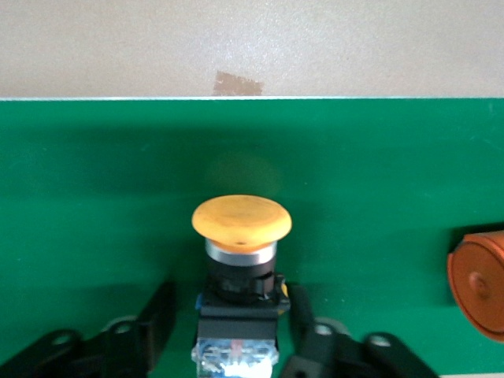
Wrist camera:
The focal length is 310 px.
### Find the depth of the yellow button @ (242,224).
Around 11.3 centimeters.

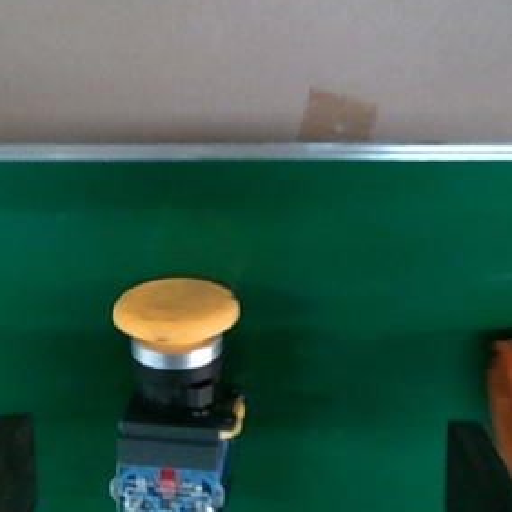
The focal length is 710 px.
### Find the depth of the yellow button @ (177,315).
Around 21.3 centimeters.

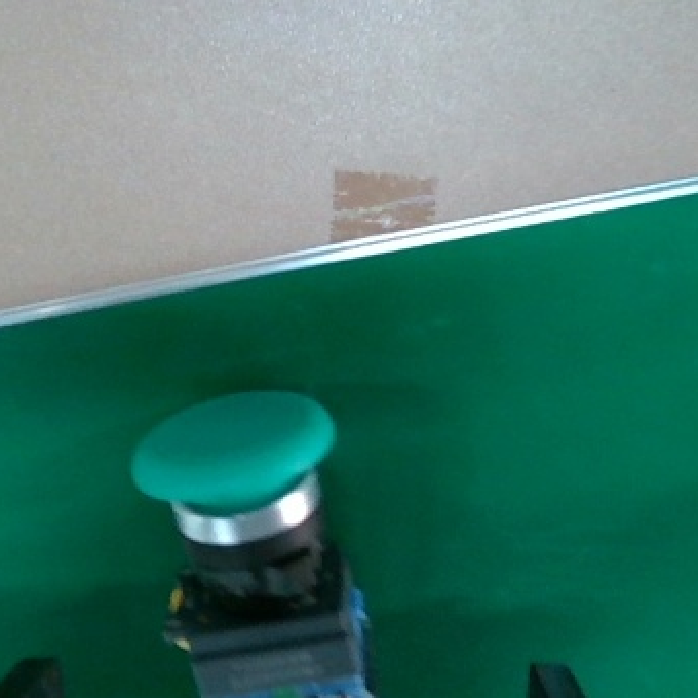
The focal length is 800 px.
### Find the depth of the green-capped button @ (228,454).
Around 15.5 centimeters.

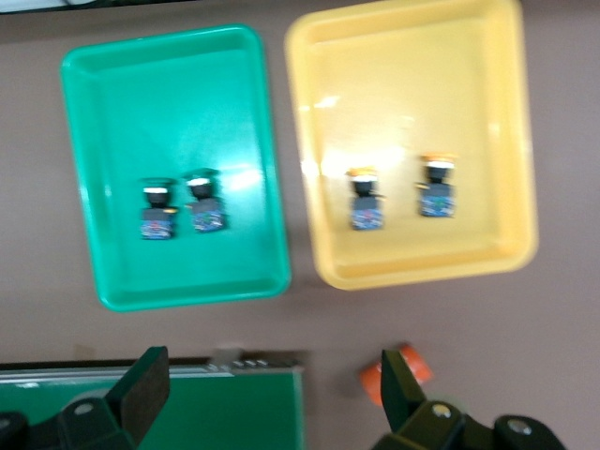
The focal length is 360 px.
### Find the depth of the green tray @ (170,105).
Around 46.6 centimeters.

